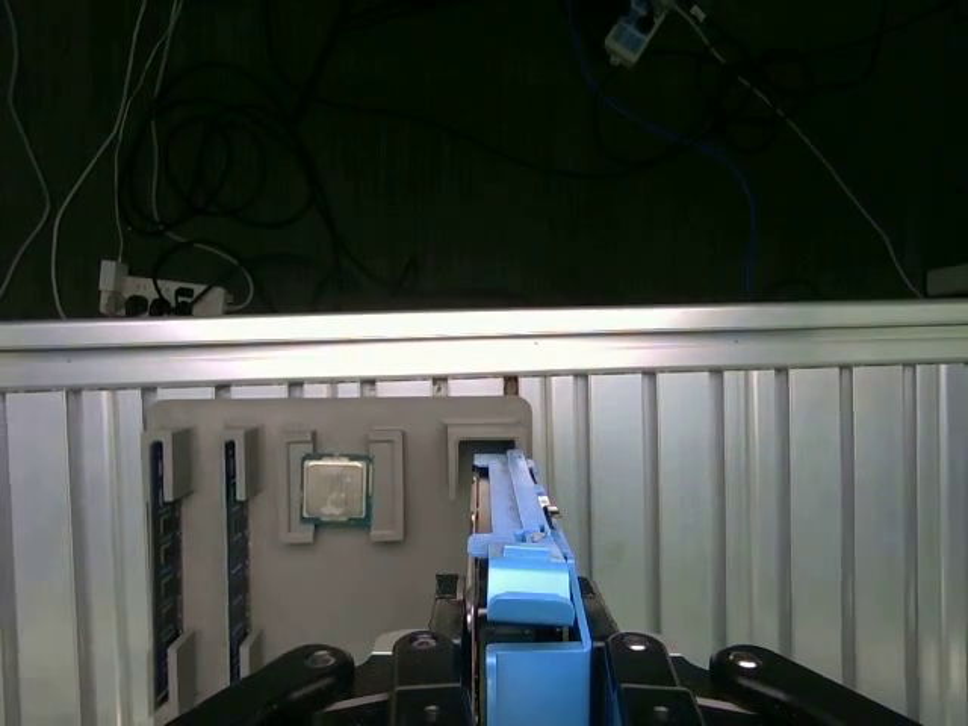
the processor chip at (335, 490) width across = 0.036 metres
the disk at (524, 581) vs the processor chip at (335, 490) nearer camera = the disk
lens-to-grey fixture at (347, 620) distance = 0.327 metres
